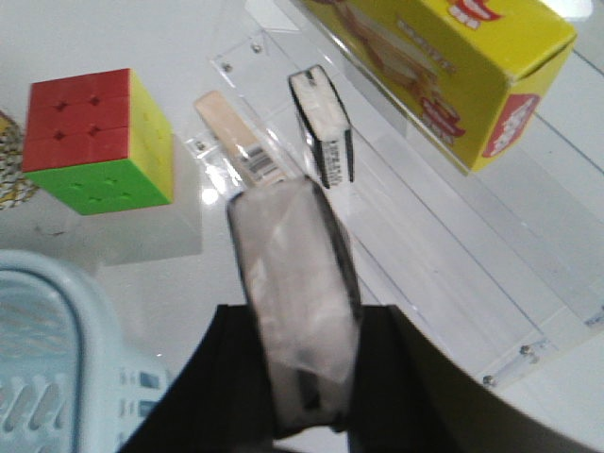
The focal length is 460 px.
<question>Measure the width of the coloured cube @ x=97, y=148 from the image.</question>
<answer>12.9cm</answer>
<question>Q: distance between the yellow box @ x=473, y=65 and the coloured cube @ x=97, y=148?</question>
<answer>28.3cm</answer>
